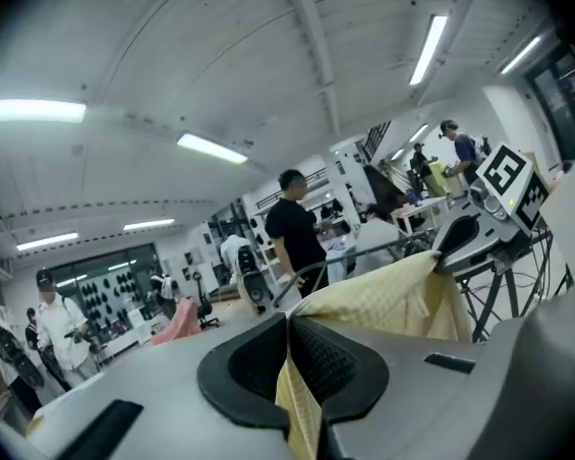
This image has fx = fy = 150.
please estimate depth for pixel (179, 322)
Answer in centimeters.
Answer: Roughly 125.7cm from the viewpoint.
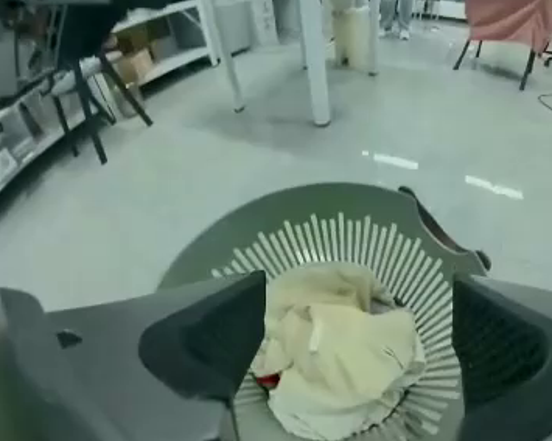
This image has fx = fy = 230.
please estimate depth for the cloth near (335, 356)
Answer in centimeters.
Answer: Roughly 30.6cm from the viewpoint.
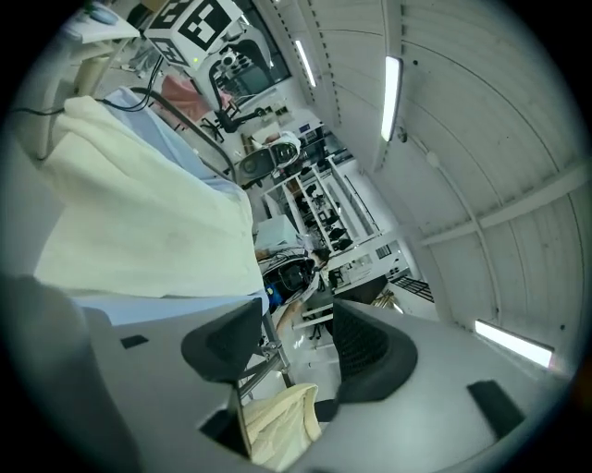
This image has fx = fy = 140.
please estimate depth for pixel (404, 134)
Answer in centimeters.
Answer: Roughly 123.9cm from the viewpoint.
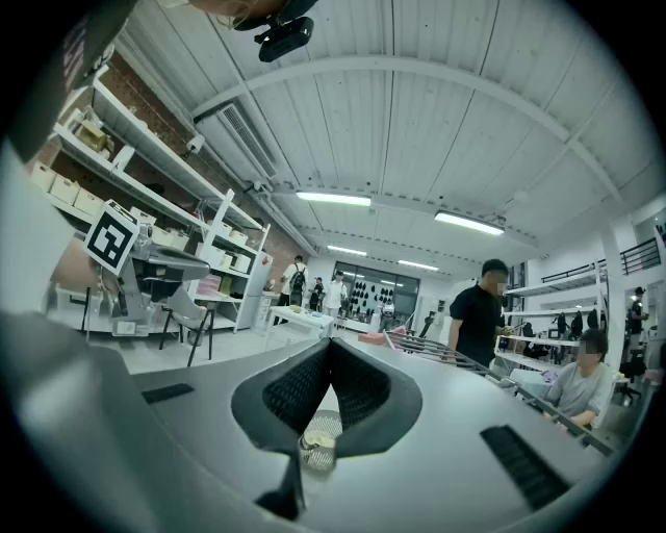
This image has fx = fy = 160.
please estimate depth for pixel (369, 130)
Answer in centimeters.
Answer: Roughly 146.8cm from the viewpoint.
